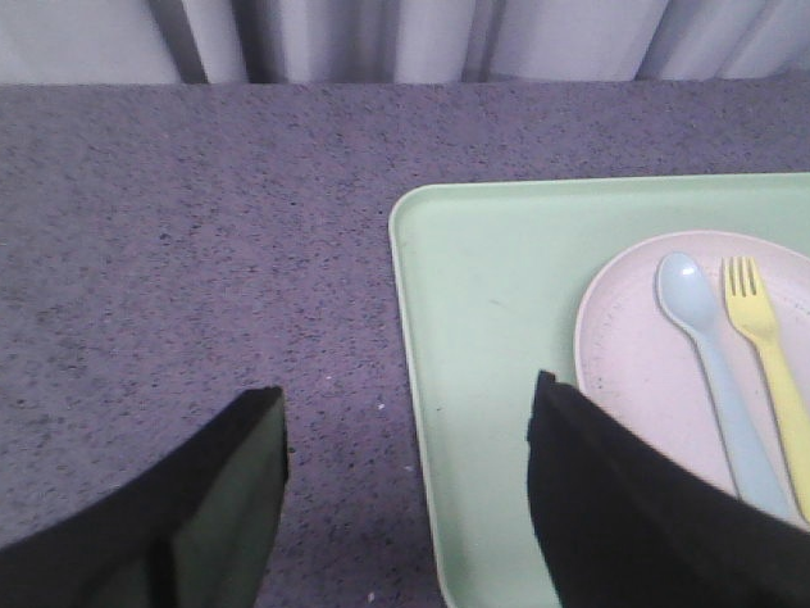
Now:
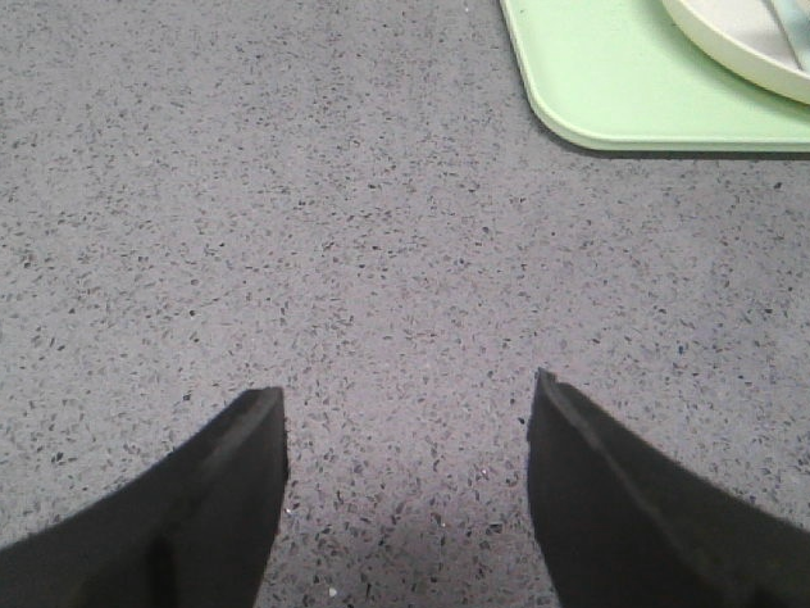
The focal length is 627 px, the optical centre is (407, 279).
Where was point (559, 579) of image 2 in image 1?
on the gripper
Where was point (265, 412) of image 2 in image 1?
on the gripper
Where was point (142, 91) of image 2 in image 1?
out of view
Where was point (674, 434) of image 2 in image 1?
out of view
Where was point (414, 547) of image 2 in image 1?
out of view
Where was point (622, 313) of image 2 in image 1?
out of view
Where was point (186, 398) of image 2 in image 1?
out of view
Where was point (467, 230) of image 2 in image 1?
out of view
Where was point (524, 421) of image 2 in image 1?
out of view
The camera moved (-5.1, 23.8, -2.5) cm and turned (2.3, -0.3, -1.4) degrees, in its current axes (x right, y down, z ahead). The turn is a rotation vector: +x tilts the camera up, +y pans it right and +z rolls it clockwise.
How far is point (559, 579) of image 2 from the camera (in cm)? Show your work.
Match in image 1: it moves with the camera, so can't triangulate
Depth by eye: about 10.2 cm
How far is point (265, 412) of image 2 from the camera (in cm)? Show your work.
Match in image 1: it moves with the camera, so can't triangulate
Depth by eye: about 10.6 cm
